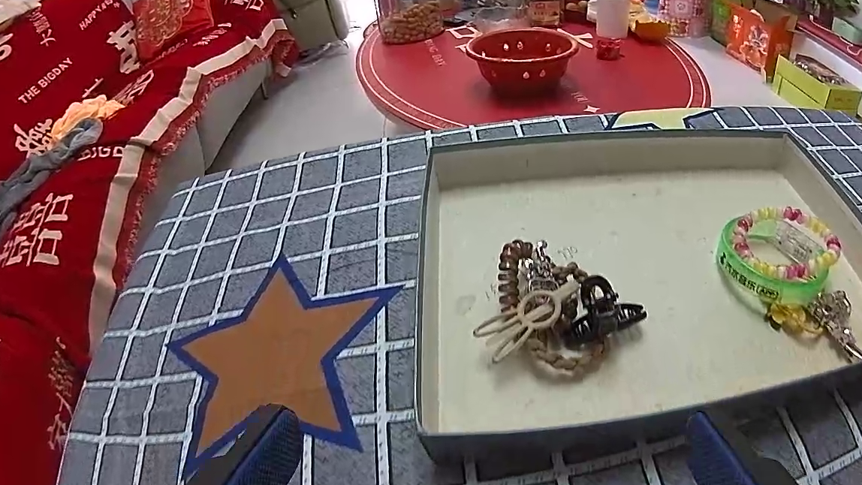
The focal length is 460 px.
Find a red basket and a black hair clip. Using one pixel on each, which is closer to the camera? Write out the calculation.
Red basket: pixel (518, 61), depth: about 63.1 cm
Black hair clip: pixel (606, 316), depth: about 21.9 cm
Depths: 21.9 < 63.1
Closer: black hair clip
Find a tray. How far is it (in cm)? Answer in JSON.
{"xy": [635, 207], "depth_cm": 30.6}
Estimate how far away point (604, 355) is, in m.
0.228
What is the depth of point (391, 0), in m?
1.086
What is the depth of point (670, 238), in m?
0.283
